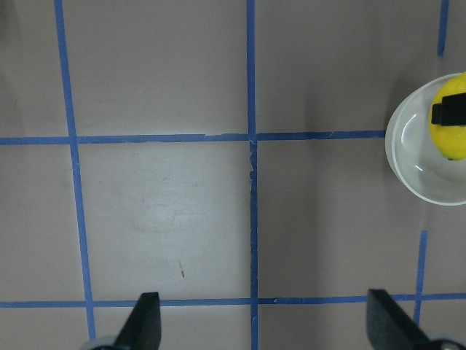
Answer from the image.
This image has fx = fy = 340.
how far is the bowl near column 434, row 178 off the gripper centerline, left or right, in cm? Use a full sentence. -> The lateral shift required before the jaws line up with the bowl near column 434, row 178 is 25.7 centimeters right.
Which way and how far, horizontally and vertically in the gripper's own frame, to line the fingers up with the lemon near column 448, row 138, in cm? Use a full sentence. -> Aligning the claw with the lemon near column 448, row 138 in gripper coordinates takes 22.4 centimeters right and 7.4 centimeters up.
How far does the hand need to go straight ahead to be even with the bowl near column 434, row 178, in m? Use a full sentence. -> The gripper's remaining advance to be level with the bowl near column 434, row 178 is 0.306 meters.
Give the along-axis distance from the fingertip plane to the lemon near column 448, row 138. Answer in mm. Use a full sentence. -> Only counting the approach direction, the lemon near column 448, row 138 is forward of the fingertip plane by 226 millimeters.
